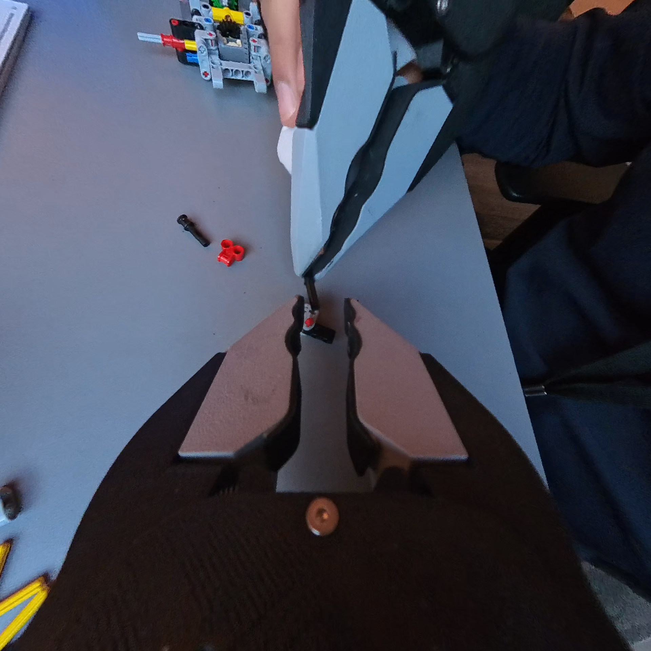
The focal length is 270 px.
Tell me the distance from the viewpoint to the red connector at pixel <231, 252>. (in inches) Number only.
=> 7.1
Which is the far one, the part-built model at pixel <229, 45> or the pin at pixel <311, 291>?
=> part-built model
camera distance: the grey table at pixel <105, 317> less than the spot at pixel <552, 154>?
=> Yes.
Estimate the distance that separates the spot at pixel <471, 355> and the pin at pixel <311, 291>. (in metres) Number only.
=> 0.139
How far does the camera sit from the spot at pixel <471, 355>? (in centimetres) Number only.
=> 21.0
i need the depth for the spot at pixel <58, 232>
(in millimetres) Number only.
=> 163
